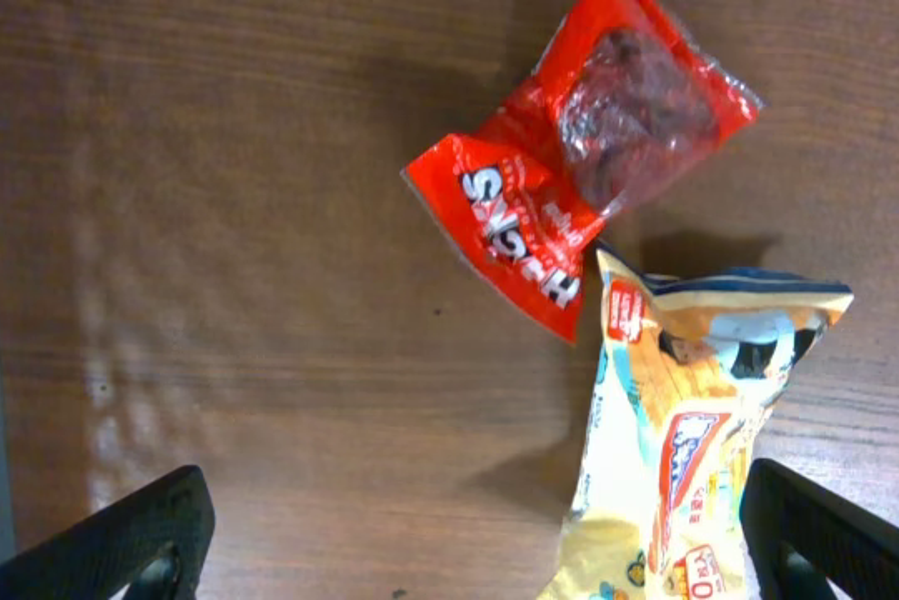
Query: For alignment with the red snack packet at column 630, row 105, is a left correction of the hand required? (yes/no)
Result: No.
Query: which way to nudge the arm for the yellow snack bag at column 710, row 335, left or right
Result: Right.
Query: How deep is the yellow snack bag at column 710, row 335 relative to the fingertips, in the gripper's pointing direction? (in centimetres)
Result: 14cm.
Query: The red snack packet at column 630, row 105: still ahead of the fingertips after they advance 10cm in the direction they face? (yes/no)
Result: Yes.
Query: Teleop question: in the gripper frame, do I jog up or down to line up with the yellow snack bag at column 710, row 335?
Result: Down.
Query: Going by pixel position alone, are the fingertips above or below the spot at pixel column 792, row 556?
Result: Above.
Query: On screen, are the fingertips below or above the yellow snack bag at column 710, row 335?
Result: Below.
